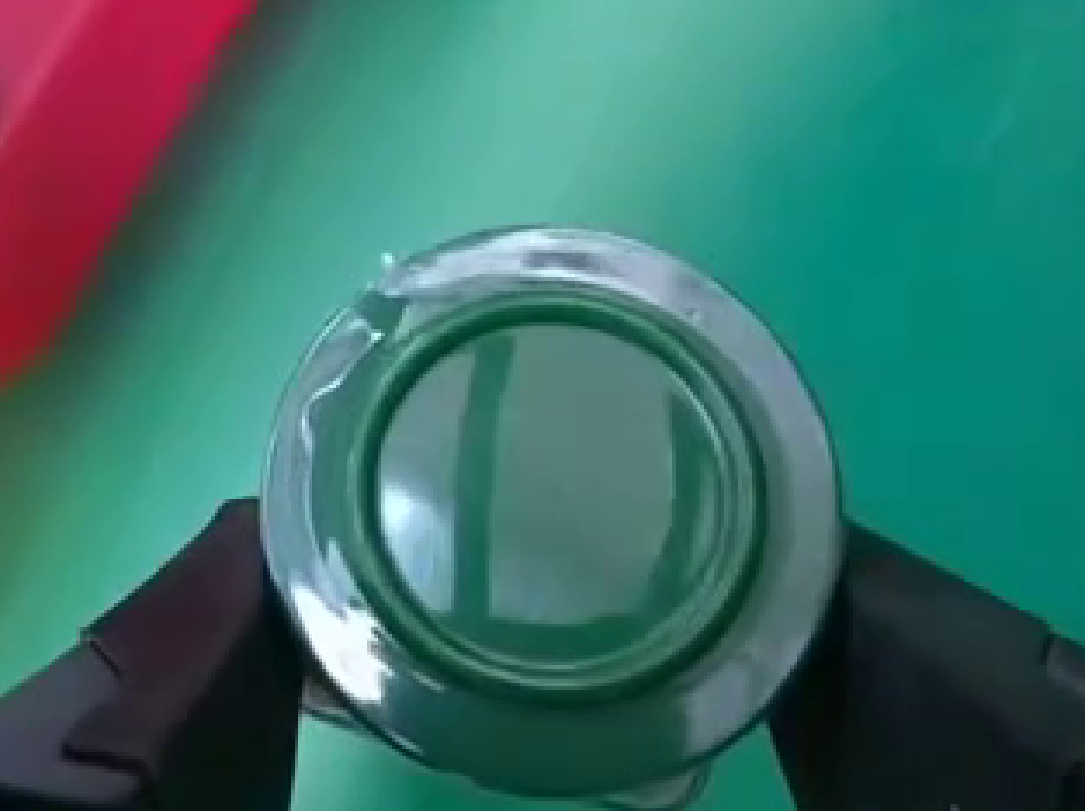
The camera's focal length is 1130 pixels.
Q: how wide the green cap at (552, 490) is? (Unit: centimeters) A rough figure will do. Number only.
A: 4
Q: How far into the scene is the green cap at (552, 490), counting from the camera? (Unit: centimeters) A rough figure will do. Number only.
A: 8
